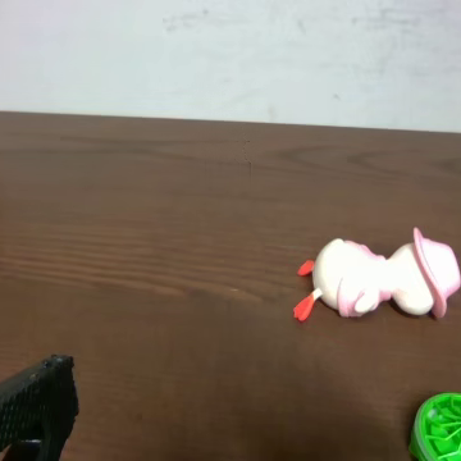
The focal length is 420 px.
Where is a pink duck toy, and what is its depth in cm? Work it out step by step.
Location: (360, 279)
Opposite edges: (313, 275), (459, 271)
Size in pixels = sqrt((459 - 313)**2 + (275 - 271)**2) = 146 px
Real size ~ 10.4 cm
Distance from the camera = focal length * real size / size in pixels = 420 * 10.4 / 146 = 29.9 cm
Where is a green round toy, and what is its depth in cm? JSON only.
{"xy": [446, 433], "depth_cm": 21.9}
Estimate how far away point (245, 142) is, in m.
0.55
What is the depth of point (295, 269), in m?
0.36
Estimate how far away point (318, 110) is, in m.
0.58
